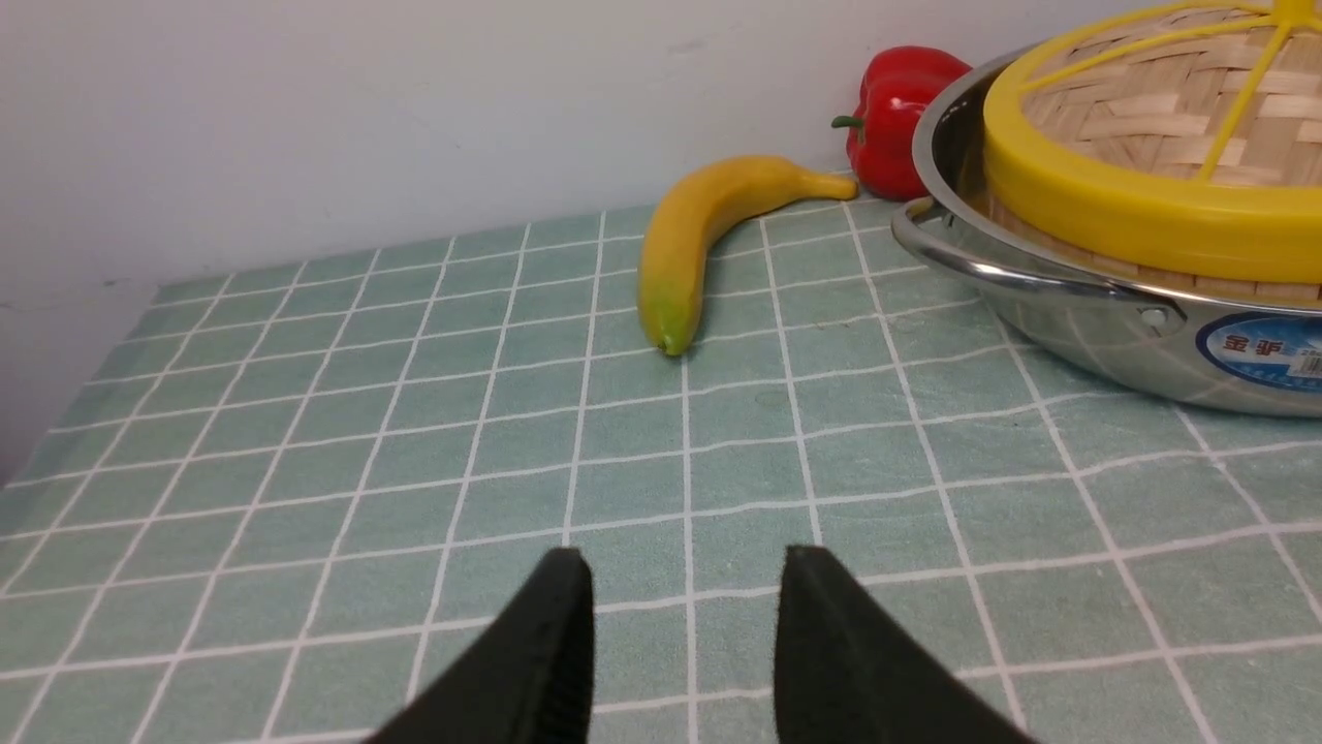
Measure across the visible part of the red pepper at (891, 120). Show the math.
Real size ≈ 7.7 cm
Opposite edges: (867, 189), (918, 46)
Size in the image = √((918 − 867)² + (189 − 46)²) = 152 px
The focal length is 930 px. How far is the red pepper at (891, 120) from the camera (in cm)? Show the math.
Depth = focal length × real size / size in the image = 930 × 7.7 / 152 = 47.1 cm
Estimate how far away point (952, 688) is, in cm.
8.2
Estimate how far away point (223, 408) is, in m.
0.45
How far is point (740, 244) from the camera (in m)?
0.50
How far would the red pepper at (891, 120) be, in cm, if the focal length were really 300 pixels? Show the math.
Depth = focal length × real size / size in the image = 300 × 7.7 / 152 = 15.2 cm
